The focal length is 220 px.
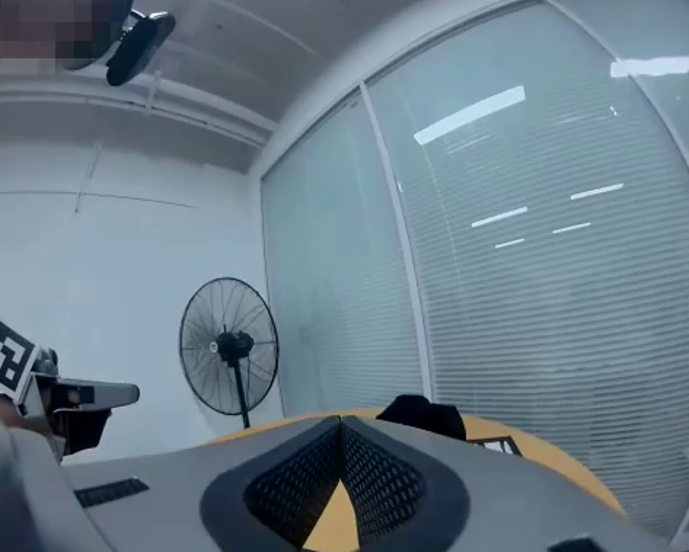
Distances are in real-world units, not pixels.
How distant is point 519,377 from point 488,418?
177 millimetres

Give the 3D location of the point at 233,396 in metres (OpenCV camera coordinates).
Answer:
(-0.622, 0.652, 1.031)

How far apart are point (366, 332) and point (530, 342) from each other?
611mm

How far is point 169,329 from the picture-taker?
1058 mm

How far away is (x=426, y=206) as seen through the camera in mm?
776

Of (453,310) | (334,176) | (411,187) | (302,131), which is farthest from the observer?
(302,131)

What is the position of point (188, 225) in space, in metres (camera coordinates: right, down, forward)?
(-1.048, -0.370, 1.324)

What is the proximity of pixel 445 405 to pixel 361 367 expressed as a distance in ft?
1.640

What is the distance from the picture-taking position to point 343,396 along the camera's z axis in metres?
0.960

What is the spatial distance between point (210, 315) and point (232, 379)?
378 millimetres

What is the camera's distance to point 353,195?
3.320 feet

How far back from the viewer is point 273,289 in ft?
4.620

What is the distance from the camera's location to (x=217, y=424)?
3.388ft

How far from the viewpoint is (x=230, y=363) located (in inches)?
41.31

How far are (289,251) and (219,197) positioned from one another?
0.801 m

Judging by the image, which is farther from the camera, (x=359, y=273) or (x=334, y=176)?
(x=334, y=176)

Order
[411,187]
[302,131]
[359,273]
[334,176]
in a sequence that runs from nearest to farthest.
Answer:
[411,187], [359,273], [334,176], [302,131]

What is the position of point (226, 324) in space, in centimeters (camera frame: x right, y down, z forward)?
(-66.0, 25.5, 112.5)

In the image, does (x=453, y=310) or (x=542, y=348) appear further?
(x=453, y=310)

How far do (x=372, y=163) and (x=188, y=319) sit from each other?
1243 millimetres

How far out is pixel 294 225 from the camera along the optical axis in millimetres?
1289

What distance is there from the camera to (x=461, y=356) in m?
0.651
